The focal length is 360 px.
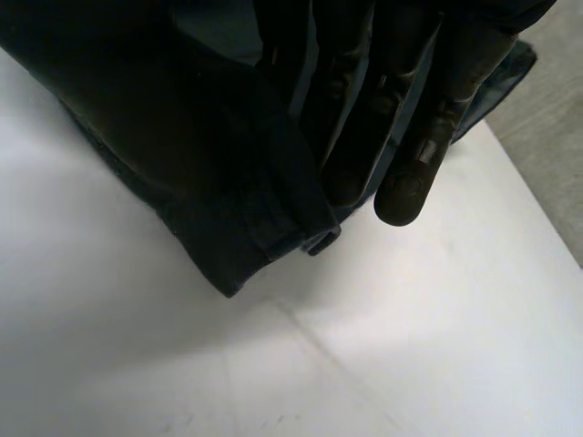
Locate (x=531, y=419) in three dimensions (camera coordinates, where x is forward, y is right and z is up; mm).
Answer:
(212, 145, -122)

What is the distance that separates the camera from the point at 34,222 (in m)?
0.108

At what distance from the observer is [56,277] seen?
0.104m

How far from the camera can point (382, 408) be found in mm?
150

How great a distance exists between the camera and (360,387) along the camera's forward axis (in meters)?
0.149

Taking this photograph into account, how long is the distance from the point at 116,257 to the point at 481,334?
21.8 cm

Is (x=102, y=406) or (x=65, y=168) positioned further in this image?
(x=65, y=168)

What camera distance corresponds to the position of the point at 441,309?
0.213 m

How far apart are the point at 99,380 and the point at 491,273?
28.0 centimetres

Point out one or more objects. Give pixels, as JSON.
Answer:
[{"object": "garment", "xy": [182, 156]}]

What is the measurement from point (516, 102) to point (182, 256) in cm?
60.4

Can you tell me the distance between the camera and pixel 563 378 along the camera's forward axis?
266 mm

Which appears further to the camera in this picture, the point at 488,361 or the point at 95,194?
the point at 488,361

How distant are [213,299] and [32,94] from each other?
0.098 m

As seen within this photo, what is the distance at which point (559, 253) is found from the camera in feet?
1.465

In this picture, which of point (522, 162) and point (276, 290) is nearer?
point (276, 290)

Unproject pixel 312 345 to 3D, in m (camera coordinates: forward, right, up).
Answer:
(0.146, 0.010, -0.053)

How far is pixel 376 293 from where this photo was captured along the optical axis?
0.185m
